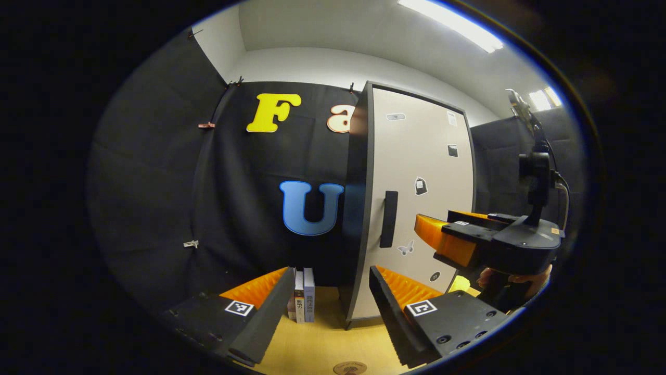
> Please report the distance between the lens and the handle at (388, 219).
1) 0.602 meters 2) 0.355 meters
2)
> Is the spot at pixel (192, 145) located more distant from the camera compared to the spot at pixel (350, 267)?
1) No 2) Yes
2)
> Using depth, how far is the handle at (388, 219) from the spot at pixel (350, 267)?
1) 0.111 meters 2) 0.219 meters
2)
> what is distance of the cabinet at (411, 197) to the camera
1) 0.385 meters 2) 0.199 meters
1)
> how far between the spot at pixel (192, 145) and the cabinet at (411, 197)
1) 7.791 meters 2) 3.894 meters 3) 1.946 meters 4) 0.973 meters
4)
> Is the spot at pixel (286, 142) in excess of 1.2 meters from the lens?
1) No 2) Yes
1)
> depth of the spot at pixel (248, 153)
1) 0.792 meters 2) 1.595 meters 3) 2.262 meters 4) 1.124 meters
1)
